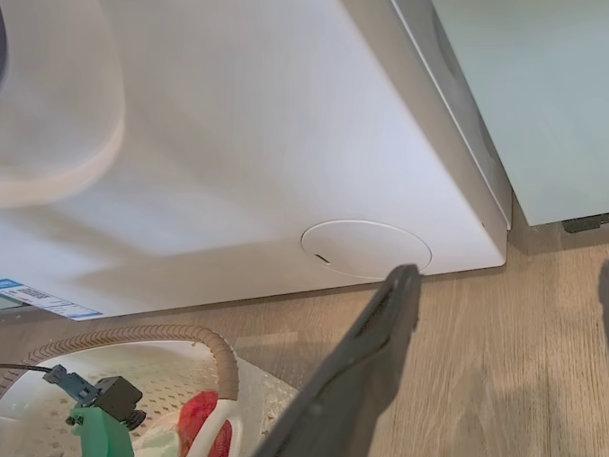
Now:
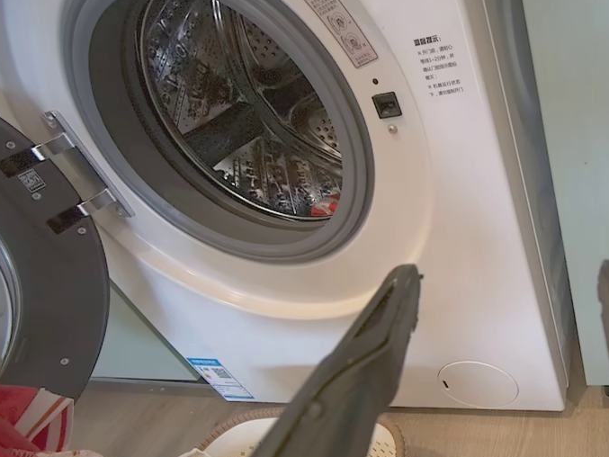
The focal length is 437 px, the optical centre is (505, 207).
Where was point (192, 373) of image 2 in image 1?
[7, 299]
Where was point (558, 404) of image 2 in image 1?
[495, 258]
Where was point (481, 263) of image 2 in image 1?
[232, 25]
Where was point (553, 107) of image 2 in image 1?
out of view
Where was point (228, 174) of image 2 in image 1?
out of view
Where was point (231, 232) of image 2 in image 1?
out of view
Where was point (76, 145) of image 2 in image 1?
out of view
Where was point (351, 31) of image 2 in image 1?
out of view
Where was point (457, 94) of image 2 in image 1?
out of view
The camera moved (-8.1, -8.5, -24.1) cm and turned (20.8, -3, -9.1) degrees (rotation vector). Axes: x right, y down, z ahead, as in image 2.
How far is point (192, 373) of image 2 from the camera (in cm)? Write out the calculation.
In image 1: (7, 299)
Lens distortion: too large to triangulate
Depth by eye ≈ 71.4 cm
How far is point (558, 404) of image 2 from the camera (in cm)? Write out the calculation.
In image 1: (495, 258)
Lens distortion: small
Corrected for the turn = (495, 258) rotated by (-20.8, 3, 9.1) degrees = (496, 433)
Parallax in x = 496 − 558 = -62 px
Pixels from centre = 496 − 505 = -9 px
Depth = (focal length × move right − pixels from centre × move ahead) / parallax = (437 × (-8.1) − (-9) × (-24.1)) / (-62) = (-3539.7 − 216.9) / (-62) = -3756.6 / (-62) = 60.6 cm
